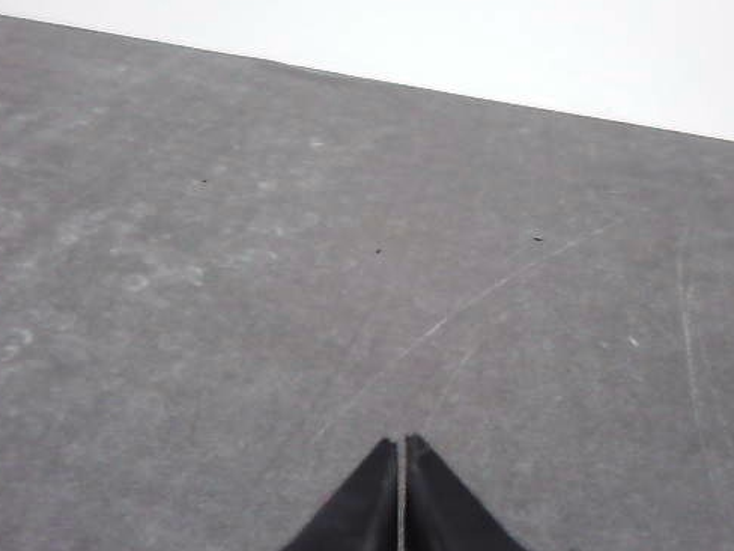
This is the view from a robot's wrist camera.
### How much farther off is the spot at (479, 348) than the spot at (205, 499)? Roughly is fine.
Around 10 centimeters

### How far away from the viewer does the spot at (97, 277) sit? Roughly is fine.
Around 36 centimeters

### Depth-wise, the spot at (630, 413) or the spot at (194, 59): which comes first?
The spot at (630, 413)

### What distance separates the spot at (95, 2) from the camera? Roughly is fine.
Around 71 centimeters

